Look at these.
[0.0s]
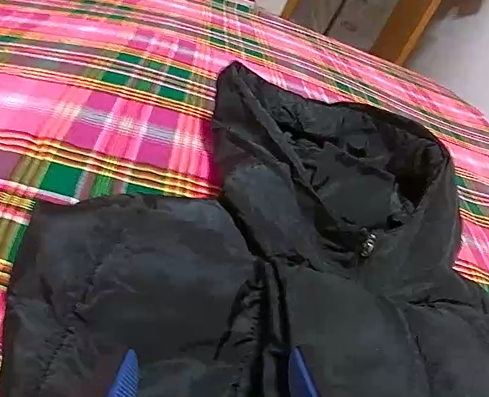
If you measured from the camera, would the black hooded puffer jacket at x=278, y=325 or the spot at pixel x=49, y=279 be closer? The spot at pixel x=49, y=279.
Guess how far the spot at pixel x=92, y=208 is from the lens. Approx. 210 mm.
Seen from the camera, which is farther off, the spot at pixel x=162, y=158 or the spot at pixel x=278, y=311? The spot at pixel x=162, y=158.
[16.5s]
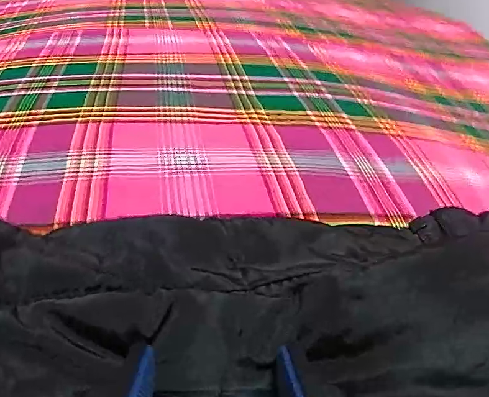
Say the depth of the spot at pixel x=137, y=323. Approx. 134 mm.
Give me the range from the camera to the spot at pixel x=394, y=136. Approx. 348 mm.
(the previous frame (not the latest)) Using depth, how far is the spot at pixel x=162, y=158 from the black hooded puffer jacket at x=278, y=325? Approx. 224 mm.
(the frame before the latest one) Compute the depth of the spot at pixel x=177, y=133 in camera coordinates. Approx. 404 mm.
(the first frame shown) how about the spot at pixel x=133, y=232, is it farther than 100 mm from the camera Yep.
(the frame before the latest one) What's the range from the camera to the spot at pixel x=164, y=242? Approx. 200 mm.
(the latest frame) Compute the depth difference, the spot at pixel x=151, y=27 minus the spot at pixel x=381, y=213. Approx. 224 mm.
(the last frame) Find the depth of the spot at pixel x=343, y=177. Approx. 277 mm.
